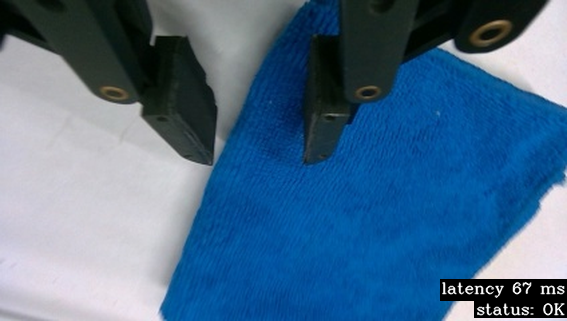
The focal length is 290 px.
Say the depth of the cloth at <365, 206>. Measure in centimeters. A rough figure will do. 13 cm
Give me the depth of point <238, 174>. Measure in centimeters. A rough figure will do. 11 cm
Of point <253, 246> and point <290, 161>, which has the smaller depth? point <290, 161>
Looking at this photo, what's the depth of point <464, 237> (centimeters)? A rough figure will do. 16 cm
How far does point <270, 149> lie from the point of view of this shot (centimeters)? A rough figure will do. 10 cm
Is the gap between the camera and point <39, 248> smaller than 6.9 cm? no
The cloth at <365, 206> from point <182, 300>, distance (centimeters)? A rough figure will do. 9 cm
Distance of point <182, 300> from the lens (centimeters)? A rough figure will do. 13 cm
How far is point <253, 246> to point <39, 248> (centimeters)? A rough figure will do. 10 cm
